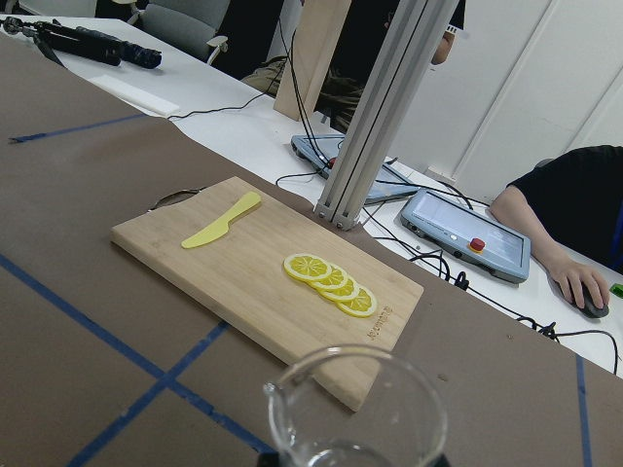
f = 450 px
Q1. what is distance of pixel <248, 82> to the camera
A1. 1548 millimetres

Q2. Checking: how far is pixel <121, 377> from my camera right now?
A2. 381 millimetres

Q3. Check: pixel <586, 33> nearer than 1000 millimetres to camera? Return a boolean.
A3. False

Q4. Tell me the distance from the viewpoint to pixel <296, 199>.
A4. 717 millimetres

